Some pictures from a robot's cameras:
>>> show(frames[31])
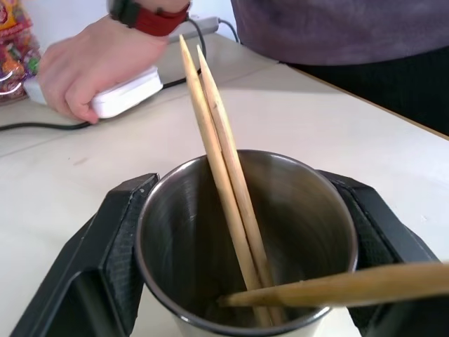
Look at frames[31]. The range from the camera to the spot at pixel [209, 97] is 0.086 m.
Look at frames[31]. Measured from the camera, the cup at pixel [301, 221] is 0.087 m away.
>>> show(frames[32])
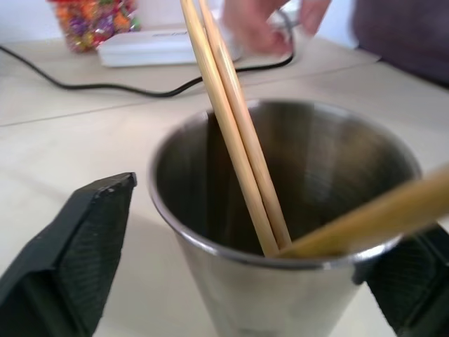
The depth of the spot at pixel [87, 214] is 0.063 m.
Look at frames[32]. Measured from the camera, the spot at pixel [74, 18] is 0.412 m away.
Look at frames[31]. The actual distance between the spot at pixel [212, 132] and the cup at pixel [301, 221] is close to 0.040 m.
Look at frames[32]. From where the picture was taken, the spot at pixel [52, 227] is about 0.060 m away.
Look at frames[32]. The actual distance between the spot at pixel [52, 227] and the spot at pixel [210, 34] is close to 0.074 m.
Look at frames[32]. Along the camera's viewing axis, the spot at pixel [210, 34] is 0.093 m out.
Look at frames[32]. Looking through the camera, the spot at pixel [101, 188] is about 0.072 m away.
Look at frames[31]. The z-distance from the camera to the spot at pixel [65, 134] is 0.300 m.
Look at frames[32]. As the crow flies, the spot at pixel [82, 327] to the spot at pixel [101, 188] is 0.032 m.
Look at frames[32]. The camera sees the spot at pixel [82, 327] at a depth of 0.061 m.
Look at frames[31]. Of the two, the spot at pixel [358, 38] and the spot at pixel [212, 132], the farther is the spot at pixel [358, 38].
